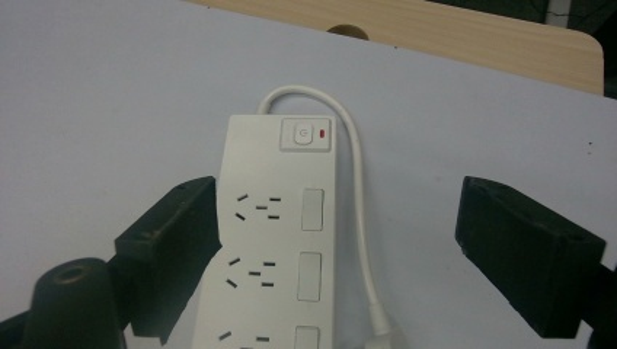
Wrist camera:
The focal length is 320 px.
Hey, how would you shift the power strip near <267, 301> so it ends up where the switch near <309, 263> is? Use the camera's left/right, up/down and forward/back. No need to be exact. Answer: 3 centimeters right, 2 centimeters up, 1 centimeter forward
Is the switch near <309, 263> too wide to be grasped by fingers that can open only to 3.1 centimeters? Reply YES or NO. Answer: NO
